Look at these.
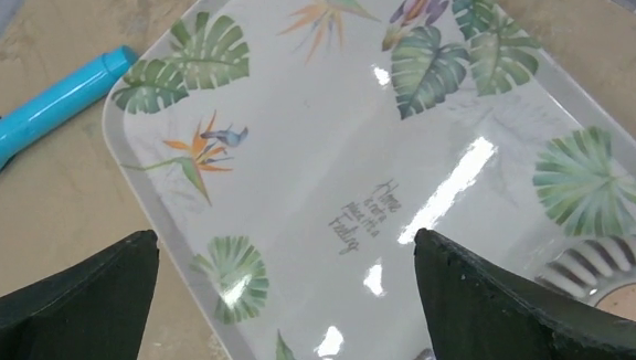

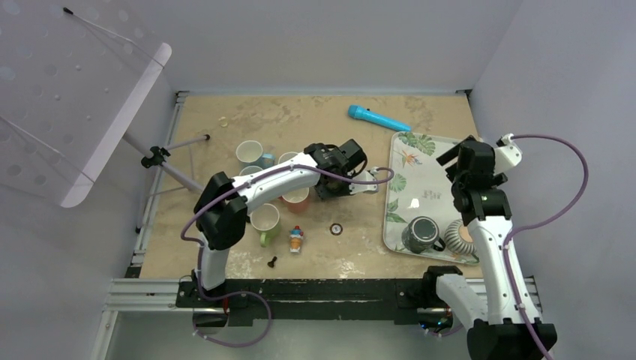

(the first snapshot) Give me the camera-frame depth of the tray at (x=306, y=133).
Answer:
37.0 centimetres
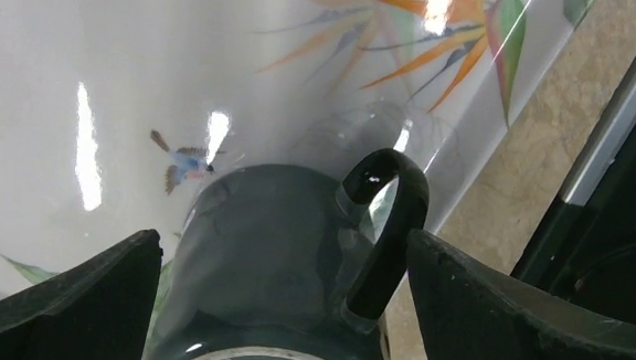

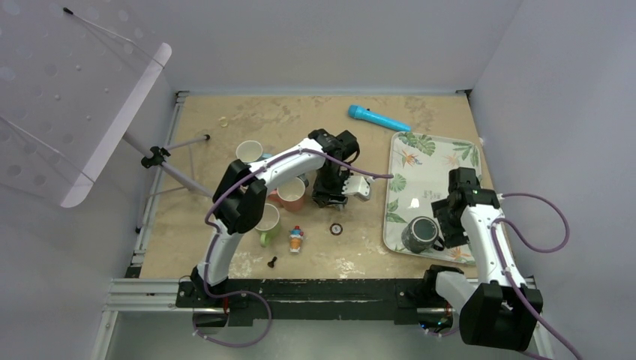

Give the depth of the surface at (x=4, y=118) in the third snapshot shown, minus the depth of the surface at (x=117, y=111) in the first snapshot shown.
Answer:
-23.7 centimetres
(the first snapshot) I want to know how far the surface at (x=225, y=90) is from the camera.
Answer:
39.8 centimetres
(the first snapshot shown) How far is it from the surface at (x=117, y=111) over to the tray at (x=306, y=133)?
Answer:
18.5 centimetres
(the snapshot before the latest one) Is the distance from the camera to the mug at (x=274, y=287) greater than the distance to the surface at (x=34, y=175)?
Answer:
nope
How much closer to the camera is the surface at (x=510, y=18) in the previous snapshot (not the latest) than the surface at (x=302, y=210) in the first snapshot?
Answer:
19.0 centimetres
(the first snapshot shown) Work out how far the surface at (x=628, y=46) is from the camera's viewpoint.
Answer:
31.6 centimetres
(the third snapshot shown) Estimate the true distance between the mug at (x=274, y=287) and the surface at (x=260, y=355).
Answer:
2.0 centimetres
